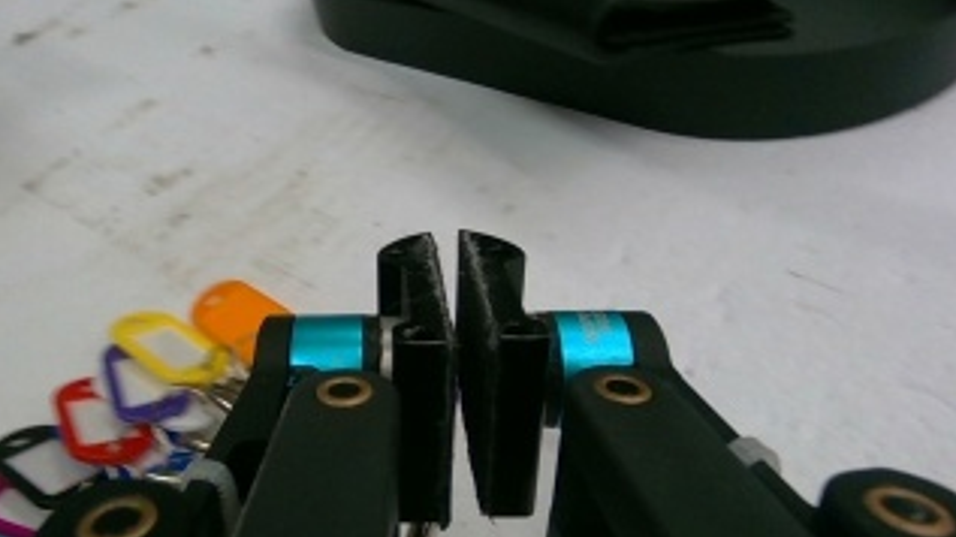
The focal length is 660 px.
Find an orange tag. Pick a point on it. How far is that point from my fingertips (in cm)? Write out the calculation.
Where the fingertips would meet: pixel (443, 363), depth: about 11.2 cm
Orange tag: pixel (236, 309), depth: about 20.9 cm
Ahead = object depth - fingertip depth = 20.9 - 11.2 = 9.7 cm
Right of the fingertips: about -5.8 cm
Down from the fingertips: about -1.1 cm
Straight-line distance = sqrt(ahead^2 + right^2 + down^2) = sqrt(9.7^2 + (-5.8)^2 + (-1.1)^2) = 11.4 cm
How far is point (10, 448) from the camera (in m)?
0.20
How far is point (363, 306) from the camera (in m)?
0.20
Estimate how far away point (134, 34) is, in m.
0.39
